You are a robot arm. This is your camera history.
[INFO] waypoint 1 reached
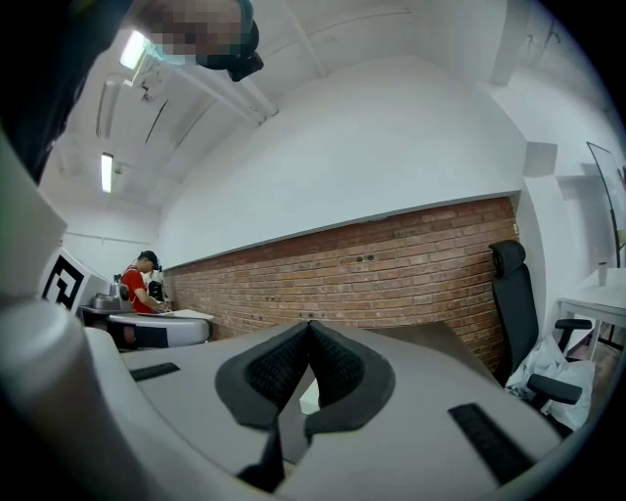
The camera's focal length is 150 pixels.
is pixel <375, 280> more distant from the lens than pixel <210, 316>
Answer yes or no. No
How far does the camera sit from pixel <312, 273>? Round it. 104 centimetres
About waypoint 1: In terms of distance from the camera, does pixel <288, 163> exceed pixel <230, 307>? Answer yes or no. No
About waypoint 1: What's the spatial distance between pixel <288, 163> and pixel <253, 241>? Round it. 68 centimetres
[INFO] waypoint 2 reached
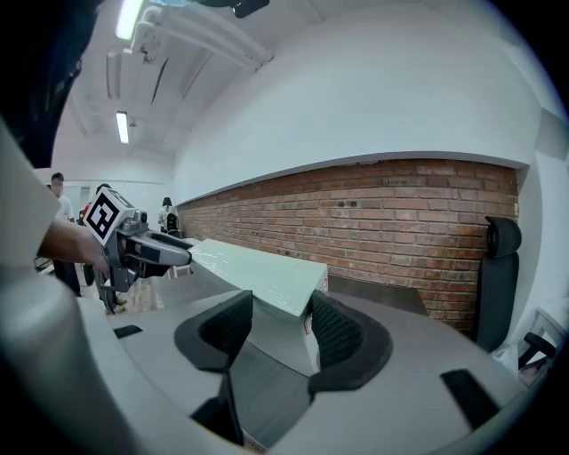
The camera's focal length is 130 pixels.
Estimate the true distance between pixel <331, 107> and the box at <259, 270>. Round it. 93 centimetres
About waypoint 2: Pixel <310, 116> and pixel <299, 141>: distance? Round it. 18 centimetres
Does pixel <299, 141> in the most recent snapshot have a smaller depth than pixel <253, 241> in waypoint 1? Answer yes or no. Yes
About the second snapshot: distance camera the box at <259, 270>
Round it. 12 centimetres
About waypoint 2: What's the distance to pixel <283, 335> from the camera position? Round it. 10 centimetres
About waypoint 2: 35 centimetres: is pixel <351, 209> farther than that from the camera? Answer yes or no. Yes
